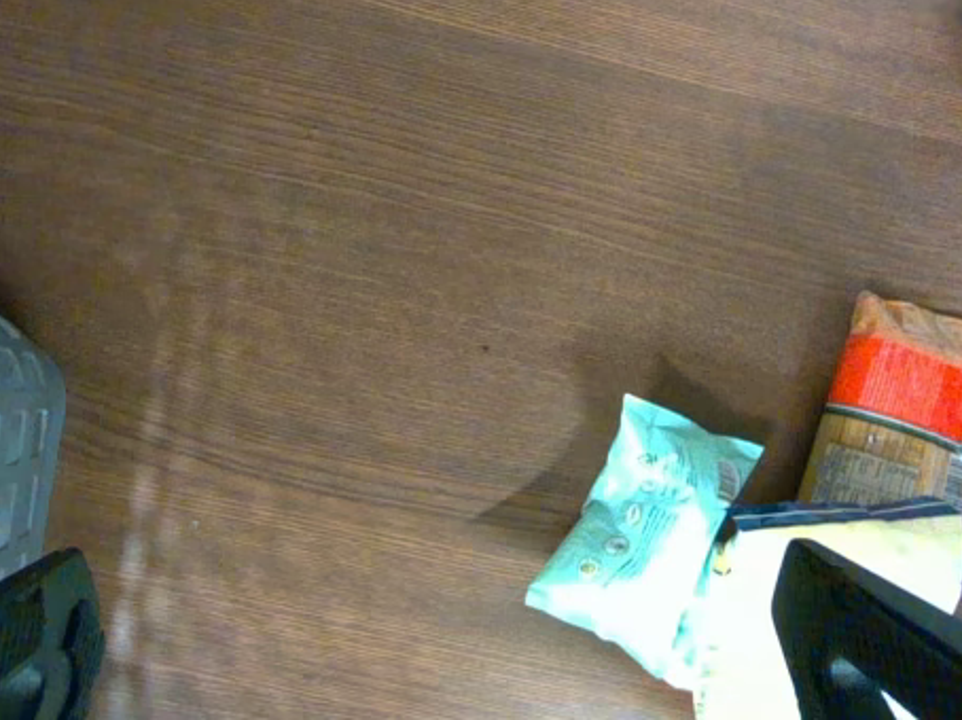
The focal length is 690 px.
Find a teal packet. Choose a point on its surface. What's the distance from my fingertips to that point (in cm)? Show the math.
Where the fingertips would meet: pixel (434, 583), depth ≈ 9.5 cm
Teal packet: pixel (619, 583), depth ≈ 33.6 cm
Forward = object depth - fingertip depth = 33.6 - 9.5 = 24.1 cm
Right of the fingertips ≈ 8.8 cm
Down from the fingertips ≈ 8.5 cm
Distance = sqrt(forward^2 + right^2 + down^2) = sqrt(24.1^2 + 8.8^2 + 8.5^2) = 27.0 cm
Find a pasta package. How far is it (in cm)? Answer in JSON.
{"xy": [927, 363], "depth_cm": 35.5}
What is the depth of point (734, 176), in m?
0.393
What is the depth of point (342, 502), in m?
0.370
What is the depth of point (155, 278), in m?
0.372
